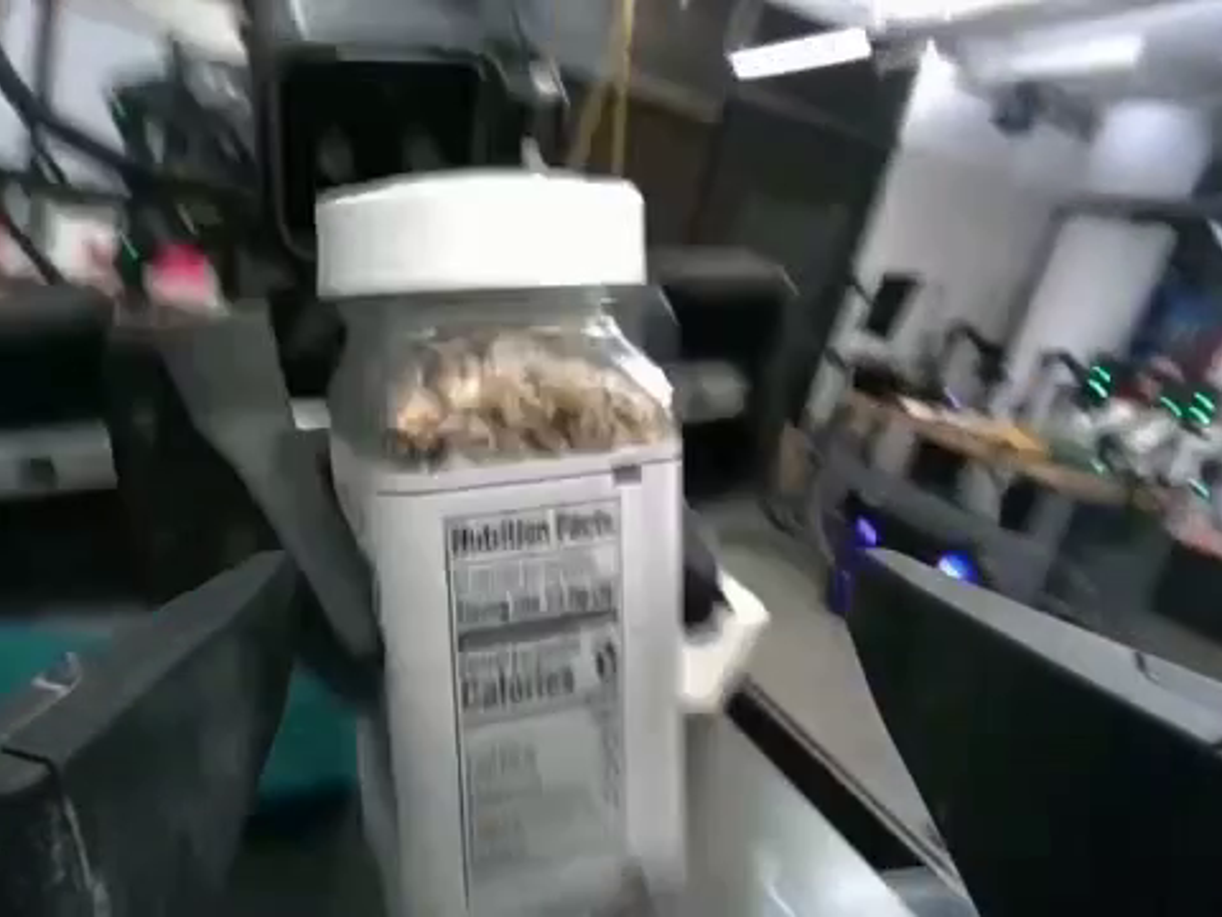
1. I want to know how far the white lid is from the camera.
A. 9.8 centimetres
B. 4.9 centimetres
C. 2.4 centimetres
A. 9.8 centimetres
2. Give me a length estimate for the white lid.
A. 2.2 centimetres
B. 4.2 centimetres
B. 4.2 centimetres
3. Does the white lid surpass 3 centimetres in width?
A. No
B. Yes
A. No
